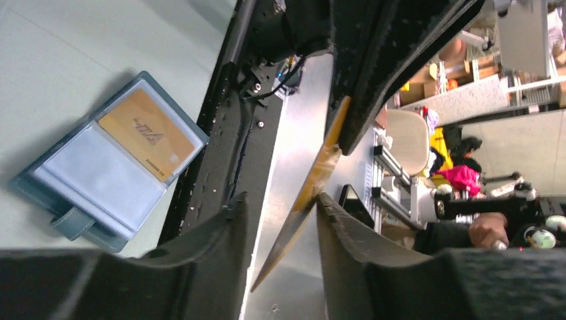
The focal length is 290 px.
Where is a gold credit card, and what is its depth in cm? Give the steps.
Pixel: (136, 123)
Edges: (119, 104), (179, 165)
Span in the image = sqrt((179 - 119)^2 + (165 - 104)^2) = 86 px
True span: about 8.4 cm
Distance = focal length * true span / span in the image = 290 * 8.4 / 86 = 28.3 cm
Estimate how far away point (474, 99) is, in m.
3.517
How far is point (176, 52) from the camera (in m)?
0.345
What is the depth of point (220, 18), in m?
0.407
